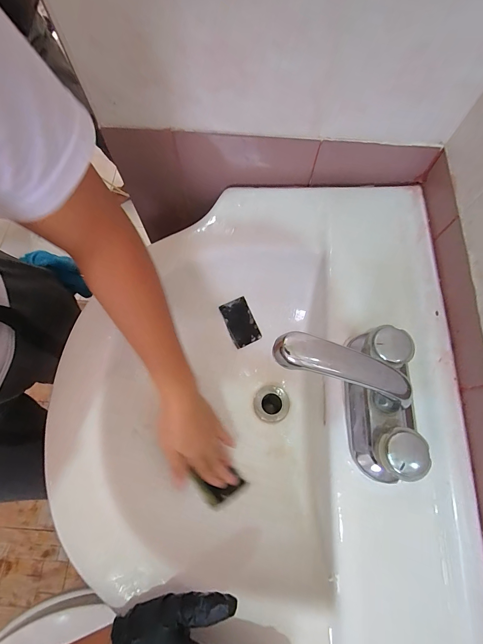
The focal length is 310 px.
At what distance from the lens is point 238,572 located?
336 mm

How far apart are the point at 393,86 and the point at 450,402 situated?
366 mm

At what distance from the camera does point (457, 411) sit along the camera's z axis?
1.103 ft

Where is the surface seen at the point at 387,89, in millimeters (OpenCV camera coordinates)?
(170, -270, 356)

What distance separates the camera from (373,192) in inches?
17.88

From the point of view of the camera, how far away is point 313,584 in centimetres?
32.9

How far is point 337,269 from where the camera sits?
0.446 meters

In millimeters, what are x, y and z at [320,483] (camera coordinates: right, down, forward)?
(114, 233, 441)

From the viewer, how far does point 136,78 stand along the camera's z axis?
361 mm

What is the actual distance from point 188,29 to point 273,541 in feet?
1.908

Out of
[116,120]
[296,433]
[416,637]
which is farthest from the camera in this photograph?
[296,433]

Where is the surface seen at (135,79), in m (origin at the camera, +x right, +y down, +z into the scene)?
(-0.125, -0.287, 0.362)

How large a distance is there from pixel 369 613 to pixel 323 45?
560mm

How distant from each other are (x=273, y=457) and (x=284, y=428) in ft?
0.160

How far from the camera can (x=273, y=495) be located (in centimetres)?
43.3

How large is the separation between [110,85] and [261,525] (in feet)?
1.895

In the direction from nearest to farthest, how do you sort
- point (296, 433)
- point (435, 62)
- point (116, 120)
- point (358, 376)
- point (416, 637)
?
1. point (358, 376)
2. point (416, 637)
3. point (435, 62)
4. point (116, 120)
5. point (296, 433)

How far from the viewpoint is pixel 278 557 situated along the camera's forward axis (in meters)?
0.356

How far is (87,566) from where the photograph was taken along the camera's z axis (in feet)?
1.049

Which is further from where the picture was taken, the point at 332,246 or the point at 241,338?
the point at 241,338

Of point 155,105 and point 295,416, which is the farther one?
point 295,416

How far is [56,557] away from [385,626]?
43.43 inches

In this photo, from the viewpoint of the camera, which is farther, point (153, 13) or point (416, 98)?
point (416, 98)
